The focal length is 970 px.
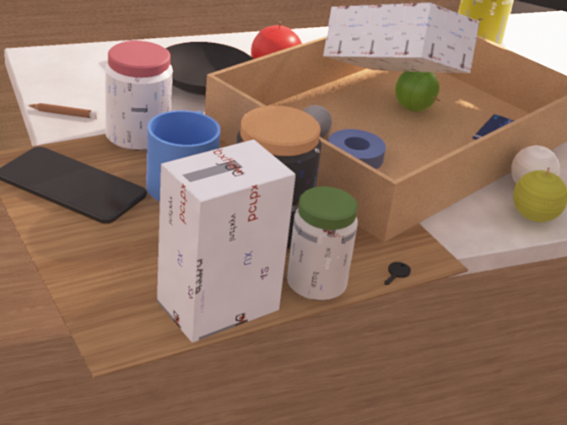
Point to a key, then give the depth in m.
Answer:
[397,271], 1.001 m

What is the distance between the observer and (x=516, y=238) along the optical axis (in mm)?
1084

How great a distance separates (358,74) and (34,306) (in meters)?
0.83

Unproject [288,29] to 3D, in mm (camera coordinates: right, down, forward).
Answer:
(6, -252, 1331)

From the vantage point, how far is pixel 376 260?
1.02 meters

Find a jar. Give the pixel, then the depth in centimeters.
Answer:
(322, 243), 90.8 centimeters

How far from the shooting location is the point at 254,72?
48.17 inches

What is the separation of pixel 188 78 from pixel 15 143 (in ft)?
3.66

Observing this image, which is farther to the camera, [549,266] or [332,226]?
[549,266]

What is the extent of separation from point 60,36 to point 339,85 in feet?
5.51

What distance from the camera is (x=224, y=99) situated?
1164mm

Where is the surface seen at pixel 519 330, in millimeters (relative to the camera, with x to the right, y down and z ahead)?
(469, 234, 1919)

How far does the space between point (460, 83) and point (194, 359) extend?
72.0 centimetres

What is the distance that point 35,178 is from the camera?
1070 mm

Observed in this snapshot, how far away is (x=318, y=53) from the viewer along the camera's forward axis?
1.30 metres

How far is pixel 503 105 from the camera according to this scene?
52.80 inches

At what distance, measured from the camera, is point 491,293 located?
2010 mm

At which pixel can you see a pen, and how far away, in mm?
[65,110], 1206 mm

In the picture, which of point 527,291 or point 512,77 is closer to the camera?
point 512,77
